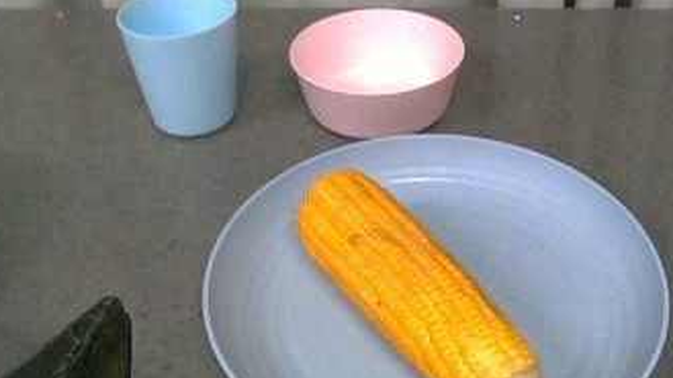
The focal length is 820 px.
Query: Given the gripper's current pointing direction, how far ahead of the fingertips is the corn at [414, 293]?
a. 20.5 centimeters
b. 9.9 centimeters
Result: a
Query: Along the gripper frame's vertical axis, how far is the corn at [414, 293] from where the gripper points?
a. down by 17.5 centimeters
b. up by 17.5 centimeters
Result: a
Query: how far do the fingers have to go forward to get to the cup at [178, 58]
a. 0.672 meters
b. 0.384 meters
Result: b
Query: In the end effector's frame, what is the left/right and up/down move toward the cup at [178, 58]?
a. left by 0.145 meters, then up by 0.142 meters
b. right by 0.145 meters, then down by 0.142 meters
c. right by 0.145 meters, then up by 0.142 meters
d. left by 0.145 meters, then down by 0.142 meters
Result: d
